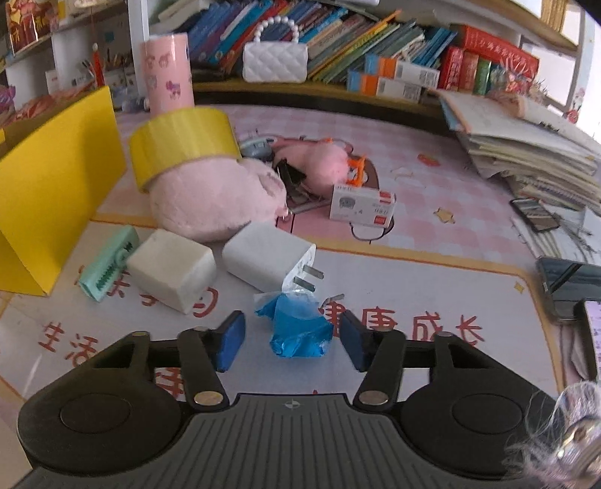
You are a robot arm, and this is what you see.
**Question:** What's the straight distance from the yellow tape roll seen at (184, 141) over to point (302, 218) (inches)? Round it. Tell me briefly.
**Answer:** roughly 5 in

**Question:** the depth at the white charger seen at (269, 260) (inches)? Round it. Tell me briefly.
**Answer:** Estimated at 7 in.

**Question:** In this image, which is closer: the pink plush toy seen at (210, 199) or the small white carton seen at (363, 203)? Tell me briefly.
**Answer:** The pink plush toy is closest.

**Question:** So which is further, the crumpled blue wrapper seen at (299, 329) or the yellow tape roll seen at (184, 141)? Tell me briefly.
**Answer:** The farther one is the yellow tape roll.

